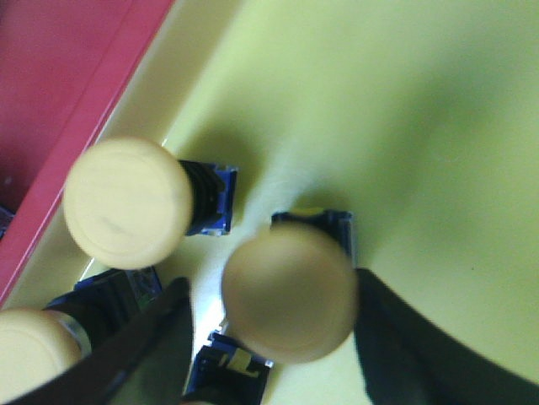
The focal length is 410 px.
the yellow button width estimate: 35mm
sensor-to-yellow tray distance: 178mm
